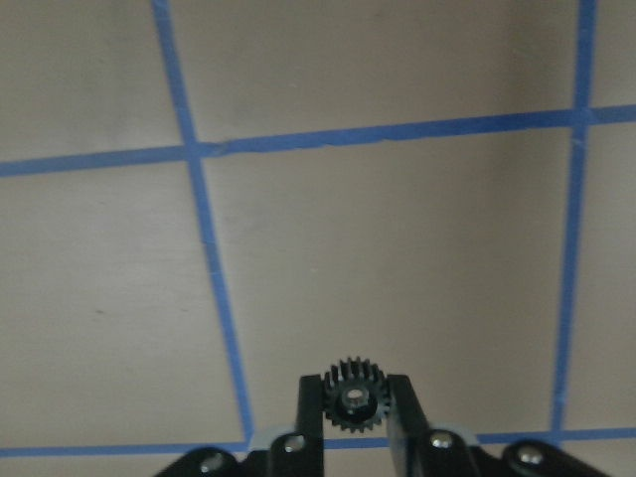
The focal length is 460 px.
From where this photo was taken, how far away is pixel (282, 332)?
33.8cm
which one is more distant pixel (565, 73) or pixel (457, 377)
pixel (457, 377)
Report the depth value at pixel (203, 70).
27.8cm
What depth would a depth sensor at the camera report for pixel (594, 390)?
33.9cm
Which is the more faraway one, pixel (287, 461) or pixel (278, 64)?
pixel (278, 64)
